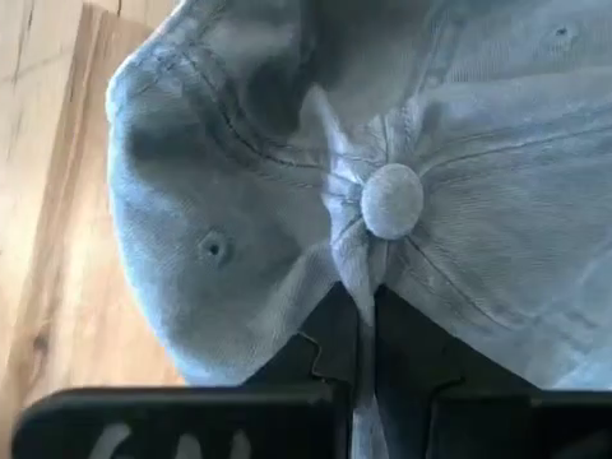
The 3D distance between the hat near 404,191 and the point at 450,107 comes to 29 mm.
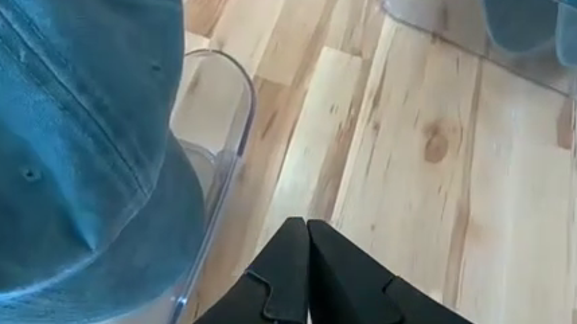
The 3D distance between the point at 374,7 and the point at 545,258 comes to 248 mm.
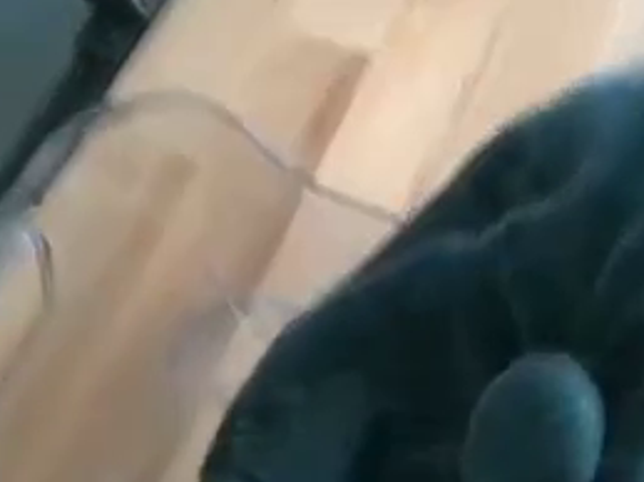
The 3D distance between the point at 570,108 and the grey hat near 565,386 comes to 44 mm.
